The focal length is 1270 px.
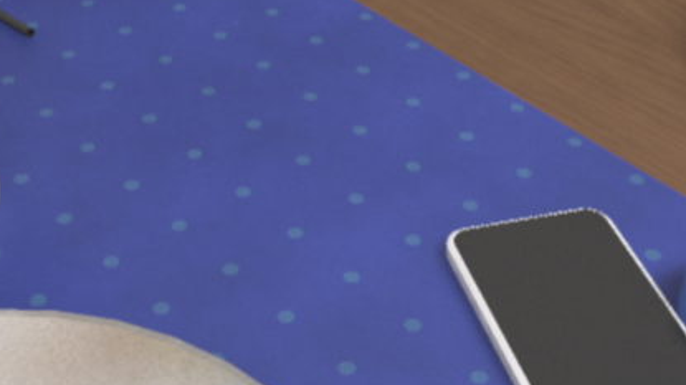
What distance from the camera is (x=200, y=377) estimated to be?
0.41 m

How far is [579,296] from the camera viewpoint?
487 millimetres

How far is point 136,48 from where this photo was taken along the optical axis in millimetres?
618

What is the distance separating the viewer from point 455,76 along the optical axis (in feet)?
2.00

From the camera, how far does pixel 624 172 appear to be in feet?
1.83

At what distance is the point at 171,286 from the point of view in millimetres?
493
